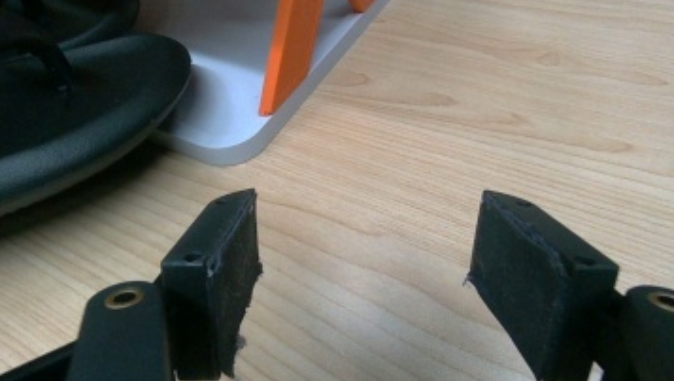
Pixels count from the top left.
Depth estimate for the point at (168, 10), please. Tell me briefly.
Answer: About 28.7 centimeters from the camera.
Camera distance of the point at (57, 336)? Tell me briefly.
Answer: About 15.1 centimeters.
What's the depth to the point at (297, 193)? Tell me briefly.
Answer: Close to 18.9 centimeters.
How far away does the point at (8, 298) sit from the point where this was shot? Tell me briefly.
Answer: It's roughly 16.2 centimeters from the lens.
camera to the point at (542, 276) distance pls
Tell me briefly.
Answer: I'd say 7.5 centimeters.
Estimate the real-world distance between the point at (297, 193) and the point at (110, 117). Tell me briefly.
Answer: About 8.4 centimeters, straight-line.
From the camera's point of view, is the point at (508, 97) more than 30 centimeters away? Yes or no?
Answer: no
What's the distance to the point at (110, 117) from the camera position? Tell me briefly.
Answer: 16.4 centimeters from the camera.
